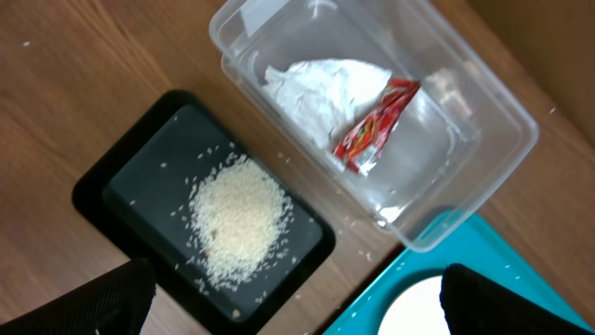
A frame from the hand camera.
The camera is separated from the spot at <385, 282> by 39.8 centimetres.
Between the spot at <561, 268> and the spot at <421, 22>, the lens is nearest to the spot at <421, 22>.
The spot at <46, 40> has a depth from the camera of 37.8 centimetres.
Seen from the camera, the spot at <160, 144> lies at a depth of 38.2 centimetres.
The distance of the spot at <385, 282> from the spot at <561, 268> is about 25.5 centimetres.
